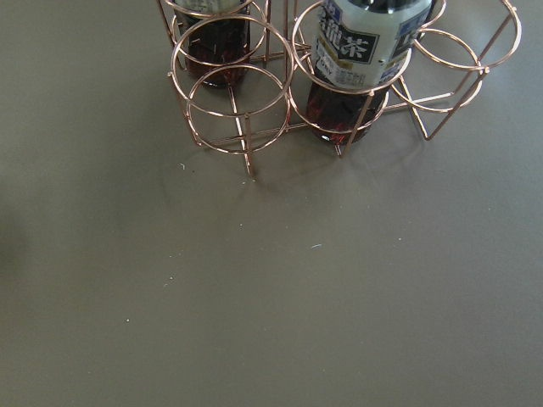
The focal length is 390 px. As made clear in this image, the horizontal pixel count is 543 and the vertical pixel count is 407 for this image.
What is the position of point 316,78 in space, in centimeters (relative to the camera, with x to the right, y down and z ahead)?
(3.1, -8.9, 27.5)

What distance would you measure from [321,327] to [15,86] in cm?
38.6

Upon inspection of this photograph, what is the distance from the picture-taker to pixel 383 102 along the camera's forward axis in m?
0.33

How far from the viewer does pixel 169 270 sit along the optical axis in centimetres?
34.9

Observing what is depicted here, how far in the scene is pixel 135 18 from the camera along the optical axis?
430mm

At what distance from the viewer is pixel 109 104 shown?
39.8cm

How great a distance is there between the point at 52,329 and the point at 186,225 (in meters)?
0.14

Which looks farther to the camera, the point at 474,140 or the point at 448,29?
the point at 448,29

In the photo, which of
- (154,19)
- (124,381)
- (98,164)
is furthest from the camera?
(154,19)

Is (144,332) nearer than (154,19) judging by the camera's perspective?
Yes

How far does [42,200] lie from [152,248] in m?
0.11

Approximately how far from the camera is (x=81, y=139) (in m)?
0.39

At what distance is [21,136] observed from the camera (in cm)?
38.5

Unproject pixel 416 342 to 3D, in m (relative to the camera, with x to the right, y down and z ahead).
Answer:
(0.122, 0.116, 0.335)

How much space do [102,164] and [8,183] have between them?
8.8cm

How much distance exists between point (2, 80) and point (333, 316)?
0.41 metres

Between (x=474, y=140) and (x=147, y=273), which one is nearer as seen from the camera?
(x=147, y=273)

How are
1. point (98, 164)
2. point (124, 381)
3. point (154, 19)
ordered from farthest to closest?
point (154, 19), point (98, 164), point (124, 381)

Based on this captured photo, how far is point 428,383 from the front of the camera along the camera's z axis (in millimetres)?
325

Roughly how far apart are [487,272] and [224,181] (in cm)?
25.3

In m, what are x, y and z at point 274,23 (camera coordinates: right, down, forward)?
(0.003, -0.199, 0.429)

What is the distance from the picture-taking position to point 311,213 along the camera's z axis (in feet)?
1.21

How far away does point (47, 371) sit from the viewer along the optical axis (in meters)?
0.32
